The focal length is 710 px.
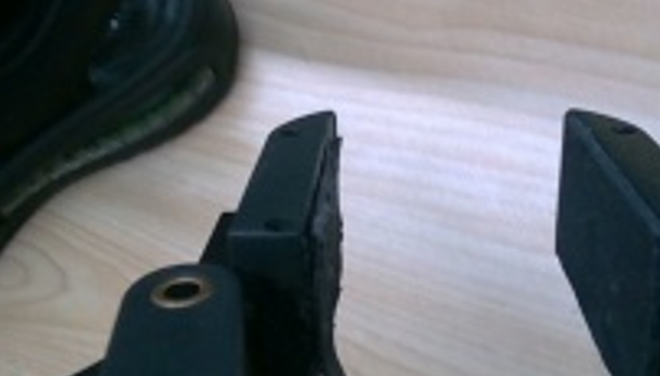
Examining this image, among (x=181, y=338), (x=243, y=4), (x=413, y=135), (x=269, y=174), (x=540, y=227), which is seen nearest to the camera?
(x=181, y=338)

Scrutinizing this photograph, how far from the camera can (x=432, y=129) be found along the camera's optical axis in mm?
230

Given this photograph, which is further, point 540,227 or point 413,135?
point 413,135

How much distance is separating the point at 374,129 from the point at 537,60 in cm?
6.0

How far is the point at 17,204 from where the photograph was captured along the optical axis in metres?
0.234

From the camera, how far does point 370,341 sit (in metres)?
0.205

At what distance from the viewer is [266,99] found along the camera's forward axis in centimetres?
24.8

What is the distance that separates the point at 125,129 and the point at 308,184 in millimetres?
164

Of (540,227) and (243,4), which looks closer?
(540,227)

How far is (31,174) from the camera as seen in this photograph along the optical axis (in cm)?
22.9

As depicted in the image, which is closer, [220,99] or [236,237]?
[236,237]

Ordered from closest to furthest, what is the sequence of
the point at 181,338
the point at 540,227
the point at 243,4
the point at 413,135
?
the point at 181,338
the point at 540,227
the point at 413,135
the point at 243,4

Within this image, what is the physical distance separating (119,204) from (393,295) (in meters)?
0.097

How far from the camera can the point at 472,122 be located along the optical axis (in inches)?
8.96

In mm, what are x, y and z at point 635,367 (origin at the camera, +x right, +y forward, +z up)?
(34, 78, -20)

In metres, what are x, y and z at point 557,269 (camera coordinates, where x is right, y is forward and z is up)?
(0.065, 0.202, -0.023)

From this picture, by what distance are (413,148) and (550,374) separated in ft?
0.261

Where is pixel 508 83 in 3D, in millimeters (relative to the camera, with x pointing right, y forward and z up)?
(60, 231, 35)

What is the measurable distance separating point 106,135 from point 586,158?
6.99 inches

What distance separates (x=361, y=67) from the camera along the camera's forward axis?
246 millimetres

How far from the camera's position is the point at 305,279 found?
76 millimetres

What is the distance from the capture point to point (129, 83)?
226 mm

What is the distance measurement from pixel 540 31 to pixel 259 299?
0.627 feet
